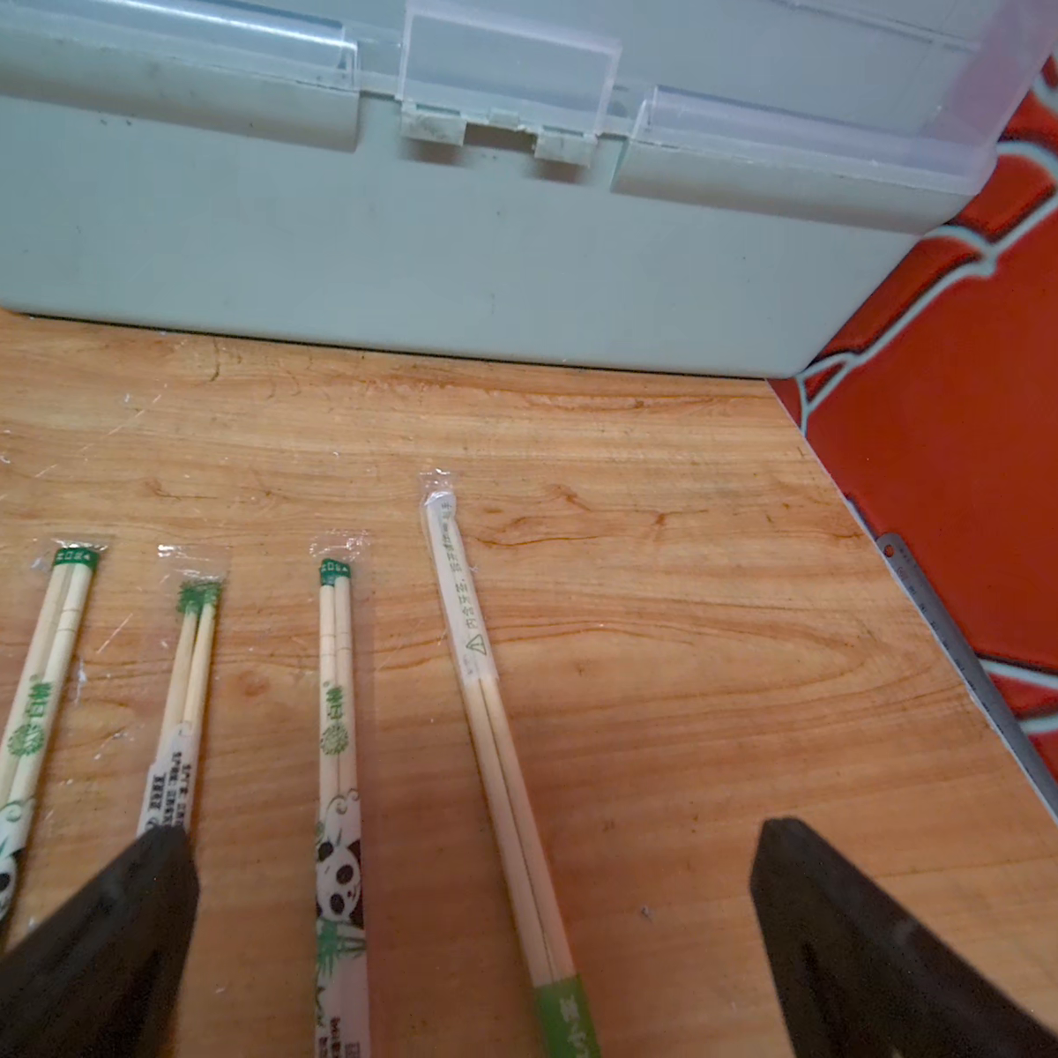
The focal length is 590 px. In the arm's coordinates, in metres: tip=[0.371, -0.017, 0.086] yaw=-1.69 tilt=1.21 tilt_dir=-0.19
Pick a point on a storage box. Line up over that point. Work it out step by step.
Storage box: pixel (565, 182)
Where the gripper would land: (424, 939)
Error right in the picture ≈ 0.026 m
Error up in the picture ≈ 0.205 m
Picture right, in the arm's axes = (cos(yaw), sin(yaw)) = (cos(-1.69), sin(-1.69)) = (-0.119, -0.993)
Picture up, in the arm's axes = (-sin(yaw), cos(yaw)) = (0.993, -0.119)
Move = error right × picture right + error up × picture up = 0.026 × (-0.119, -0.993) + 0.205 × (0.993, -0.119) = (0.200, -0.050) m
Goal = tip + move = (0.371, -0.017) + (0.200, -0.050) = (0.571, -0.067) m
Distance to move = √(0.200² + (-0.050)²) = 0.206 m
Lined up before the move (within 0.02 m)? 0.206 ≥ 0.02, so no
